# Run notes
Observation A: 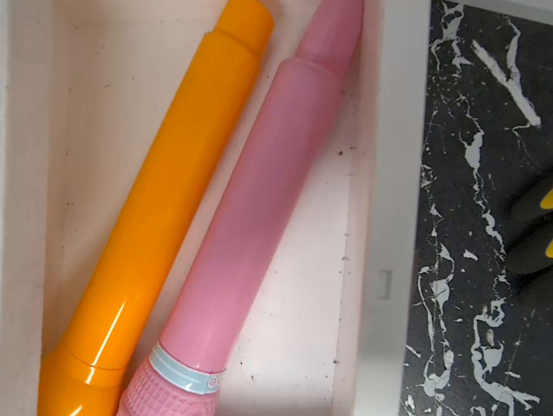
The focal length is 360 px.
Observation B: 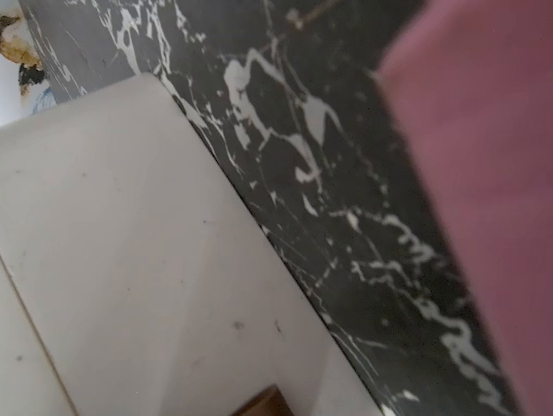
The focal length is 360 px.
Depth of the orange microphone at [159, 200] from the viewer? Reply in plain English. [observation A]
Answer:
Its depth is about 164 mm.
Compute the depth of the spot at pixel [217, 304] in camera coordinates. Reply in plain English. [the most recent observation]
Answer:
The spot at pixel [217, 304] sits about 115 mm away.
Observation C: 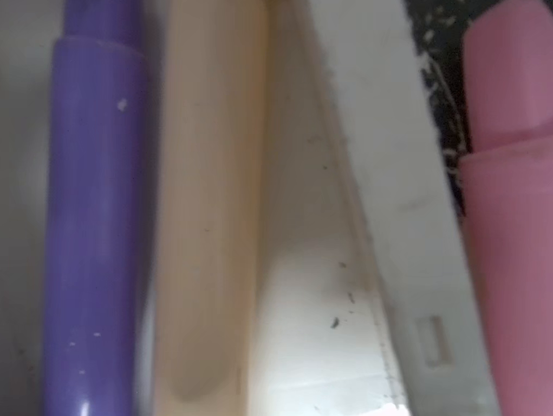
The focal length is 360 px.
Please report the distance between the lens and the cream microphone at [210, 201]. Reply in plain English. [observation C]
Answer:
Estimated at 101 mm.
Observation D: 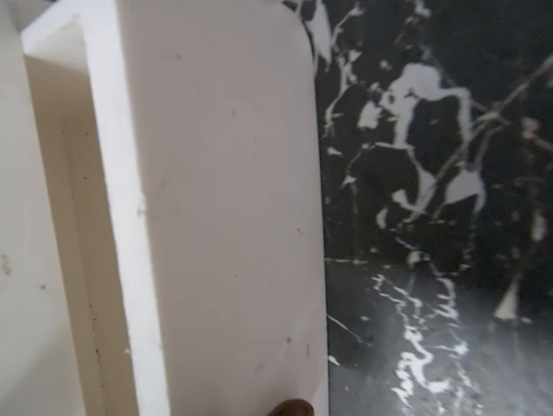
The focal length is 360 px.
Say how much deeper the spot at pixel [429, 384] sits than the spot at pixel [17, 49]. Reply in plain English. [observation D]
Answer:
Roughly 24 mm farther from the camera.
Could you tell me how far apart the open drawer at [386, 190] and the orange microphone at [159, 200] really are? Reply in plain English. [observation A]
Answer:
Looks like 100 mm.
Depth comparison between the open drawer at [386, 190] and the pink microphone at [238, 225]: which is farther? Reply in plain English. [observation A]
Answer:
The pink microphone, I'd say.
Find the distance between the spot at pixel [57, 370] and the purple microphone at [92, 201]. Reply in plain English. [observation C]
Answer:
55 mm
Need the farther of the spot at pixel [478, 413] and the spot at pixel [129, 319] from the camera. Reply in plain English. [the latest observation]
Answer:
The farther one is the spot at pixel [478, 413].
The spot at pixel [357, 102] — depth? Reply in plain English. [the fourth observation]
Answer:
124 mm, roughly.
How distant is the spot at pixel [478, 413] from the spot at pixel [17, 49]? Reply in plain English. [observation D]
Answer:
Roughly 168 mm.
